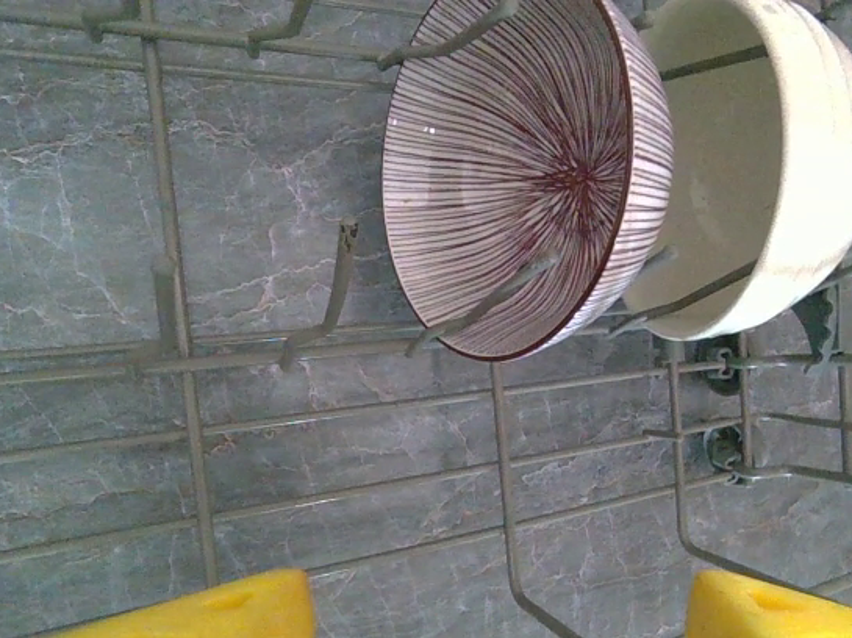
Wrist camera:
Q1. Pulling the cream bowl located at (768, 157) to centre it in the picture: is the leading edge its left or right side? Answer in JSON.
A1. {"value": "left"}

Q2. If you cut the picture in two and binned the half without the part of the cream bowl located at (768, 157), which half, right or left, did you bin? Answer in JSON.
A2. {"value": "left"}

